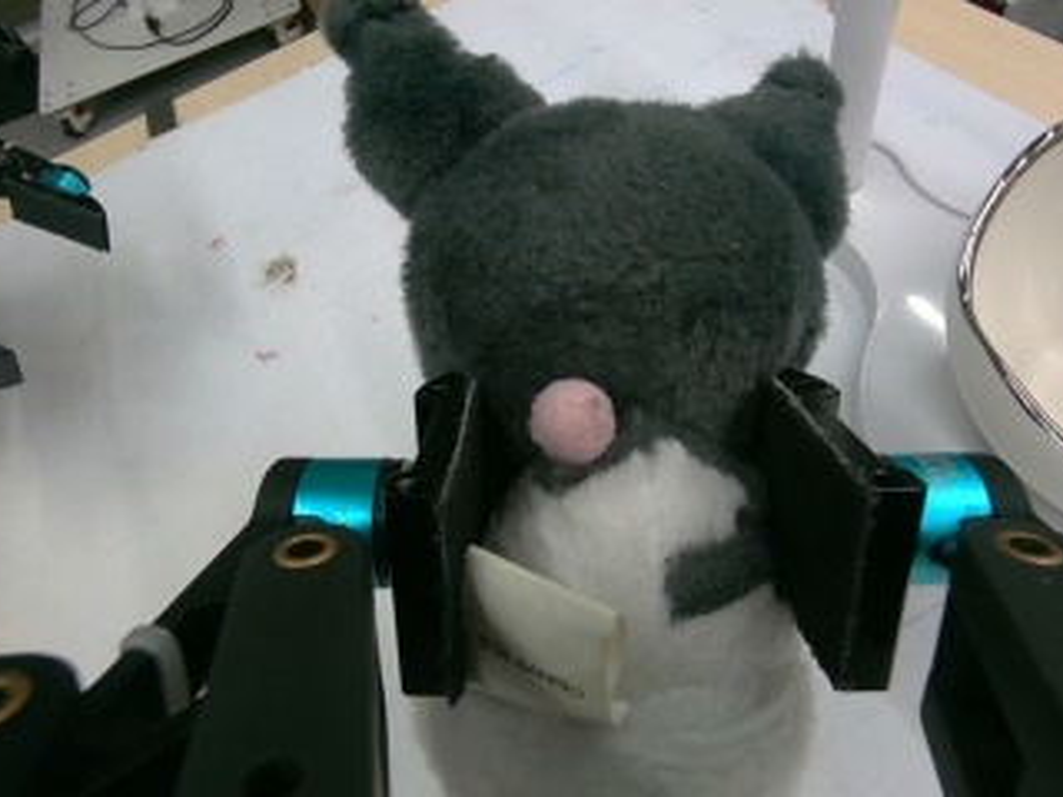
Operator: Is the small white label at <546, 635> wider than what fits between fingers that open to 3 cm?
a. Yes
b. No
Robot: b.
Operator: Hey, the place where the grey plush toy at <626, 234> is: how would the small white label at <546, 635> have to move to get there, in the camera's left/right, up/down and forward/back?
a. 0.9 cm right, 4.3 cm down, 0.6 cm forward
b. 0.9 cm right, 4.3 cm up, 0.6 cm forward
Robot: b.
